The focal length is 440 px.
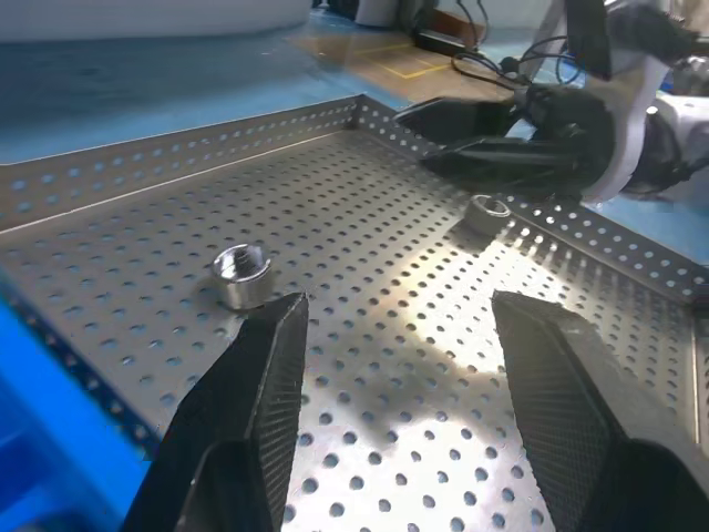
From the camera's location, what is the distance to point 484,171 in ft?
0.678

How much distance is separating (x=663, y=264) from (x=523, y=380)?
38.4cm

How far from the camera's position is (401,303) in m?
0.284

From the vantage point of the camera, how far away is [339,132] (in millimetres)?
481

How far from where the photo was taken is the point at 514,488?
0.201m

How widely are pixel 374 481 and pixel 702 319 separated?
0.326m

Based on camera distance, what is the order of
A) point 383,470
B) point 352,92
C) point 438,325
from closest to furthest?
point 383,470
point 438,325
point 352,92

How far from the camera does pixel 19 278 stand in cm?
22.2

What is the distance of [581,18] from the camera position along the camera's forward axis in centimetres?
20.9

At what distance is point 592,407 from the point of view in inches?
2.51

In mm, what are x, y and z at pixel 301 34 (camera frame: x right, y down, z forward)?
(-95, -413, 761)

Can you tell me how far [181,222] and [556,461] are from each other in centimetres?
27.1

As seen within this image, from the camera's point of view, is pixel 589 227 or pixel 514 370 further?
pixel 589 227

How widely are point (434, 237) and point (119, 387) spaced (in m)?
0.252

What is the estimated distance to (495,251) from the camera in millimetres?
369

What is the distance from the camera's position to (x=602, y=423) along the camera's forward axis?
0.202 ft

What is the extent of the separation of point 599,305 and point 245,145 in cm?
32.1

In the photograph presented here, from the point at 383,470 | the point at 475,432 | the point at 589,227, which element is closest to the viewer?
the point at 383,470

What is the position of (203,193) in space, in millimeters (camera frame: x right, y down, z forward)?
(-113, -55, 321)

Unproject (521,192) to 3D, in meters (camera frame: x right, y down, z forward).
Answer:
(0.084, -0.038, 0.219)

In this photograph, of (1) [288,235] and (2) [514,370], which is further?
(1) [288,235]

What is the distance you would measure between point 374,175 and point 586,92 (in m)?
0.216

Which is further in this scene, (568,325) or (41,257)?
(41,257)
